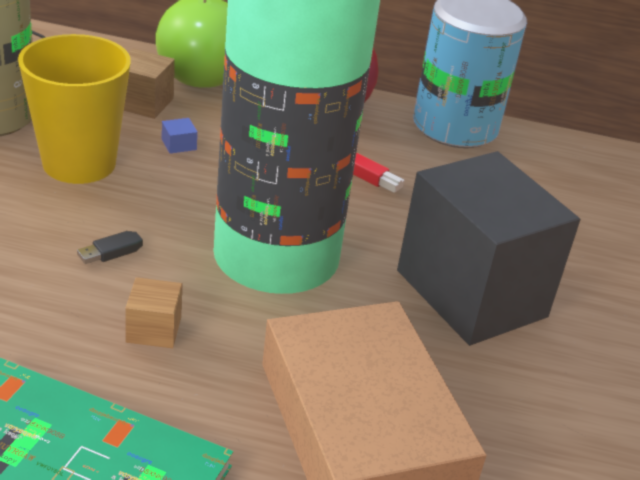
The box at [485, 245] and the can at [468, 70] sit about 23.2 centimeters from each other.
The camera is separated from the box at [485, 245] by 61.0 centimeters.
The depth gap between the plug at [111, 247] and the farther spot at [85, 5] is 52.0 centimeters.
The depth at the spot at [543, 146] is 86.2 centimeters.
